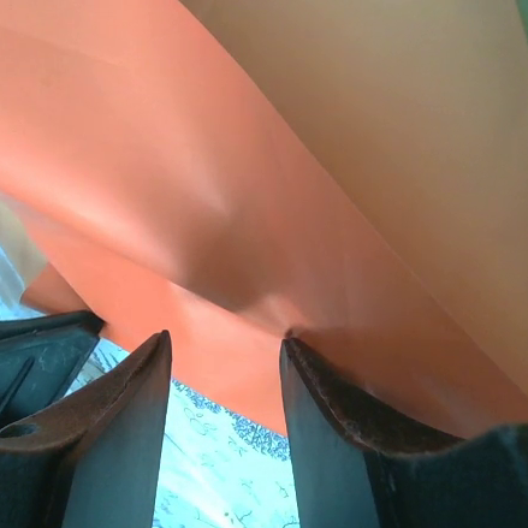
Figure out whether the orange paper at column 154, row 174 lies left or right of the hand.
left
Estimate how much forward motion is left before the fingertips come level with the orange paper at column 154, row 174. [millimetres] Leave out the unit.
30
